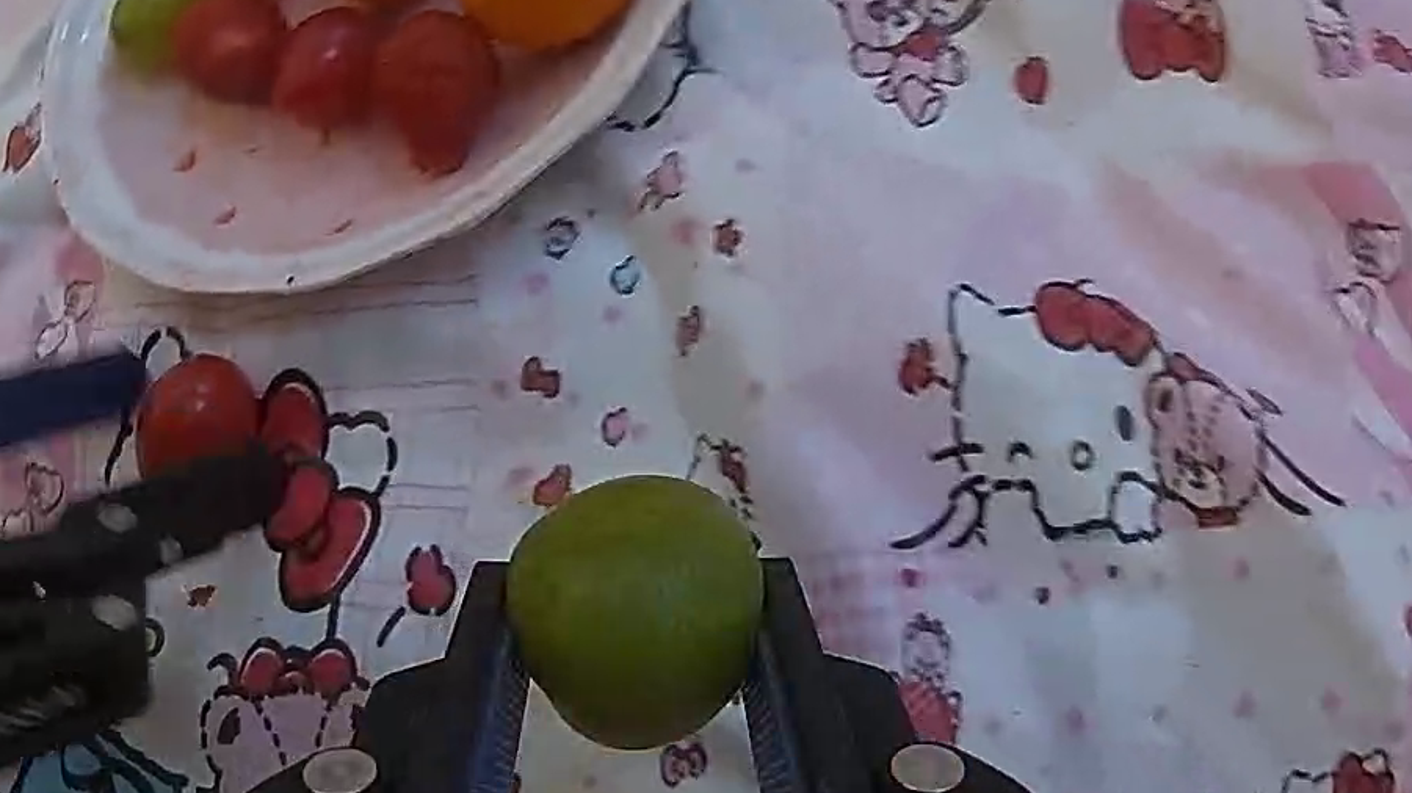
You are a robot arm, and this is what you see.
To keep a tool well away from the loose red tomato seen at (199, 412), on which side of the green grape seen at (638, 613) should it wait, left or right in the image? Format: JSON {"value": "right"}
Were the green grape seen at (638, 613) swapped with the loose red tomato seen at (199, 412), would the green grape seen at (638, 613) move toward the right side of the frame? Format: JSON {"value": "no"}
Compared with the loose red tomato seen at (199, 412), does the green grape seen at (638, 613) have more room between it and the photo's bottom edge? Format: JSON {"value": "no"}
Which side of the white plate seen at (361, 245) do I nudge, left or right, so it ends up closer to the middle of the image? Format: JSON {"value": "left"}
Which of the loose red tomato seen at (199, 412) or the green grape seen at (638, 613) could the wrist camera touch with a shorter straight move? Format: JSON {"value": "the green grape"}
